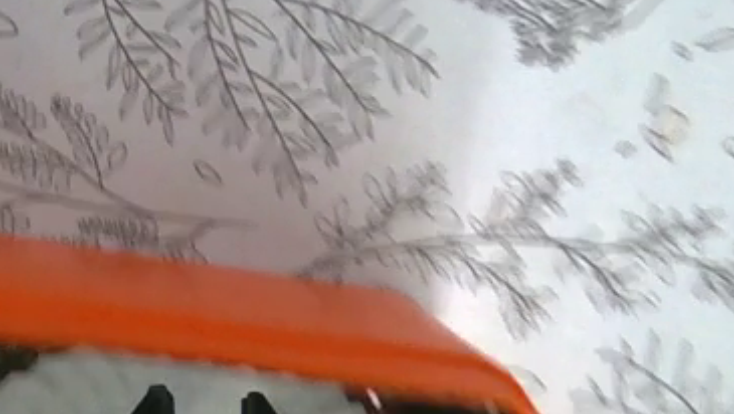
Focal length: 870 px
<question>What's the distance from my viewpoint to point (423, 274)?</question>
<answer>Point (423, 274) sits about 174 mm away.</answer>
<question>What's the distance from my viewpoint to point (306, 9)?</question>
<answer>Point (306, 9) sits about 166 mm away.</answer>
<question>What's the distance from my viewpoint to point (574, 254)?</question>
<answer>Point (574, 254) sits about 180 mm away.</answer>
<question>What's the distance from my viewpoint to point (364, 318)?</question>
<answer>Point (364, 318) sits about 153 mm away.</answer>
<question>What's the distance from my viewpoint to point (533, 5)?</question>
<answer>Point (533, 5) sits about 175 mm away.</answer>
<question>What's the distance from my viewpoint to point (692, 322)?</question>
<answer>Point (692, 322) sits about 187 mm away.</answer>
